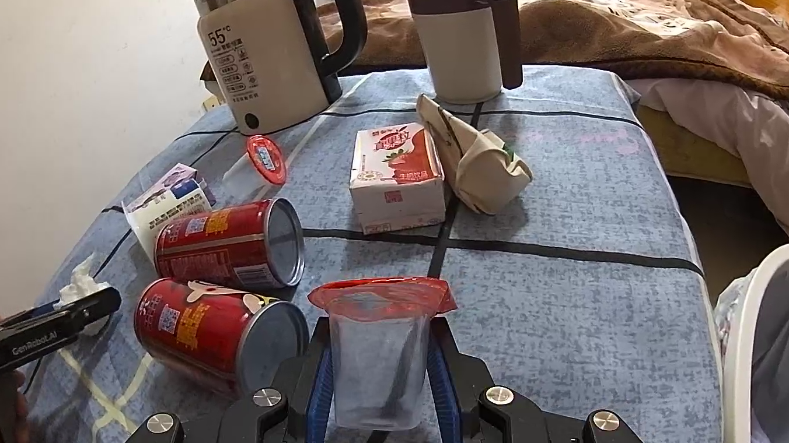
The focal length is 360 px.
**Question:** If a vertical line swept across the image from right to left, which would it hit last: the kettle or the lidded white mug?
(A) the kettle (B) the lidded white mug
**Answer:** A

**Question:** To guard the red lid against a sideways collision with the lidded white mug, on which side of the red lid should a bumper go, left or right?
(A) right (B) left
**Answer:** A

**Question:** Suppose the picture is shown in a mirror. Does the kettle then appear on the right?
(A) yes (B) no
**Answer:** A

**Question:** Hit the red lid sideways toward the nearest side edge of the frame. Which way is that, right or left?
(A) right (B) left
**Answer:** B

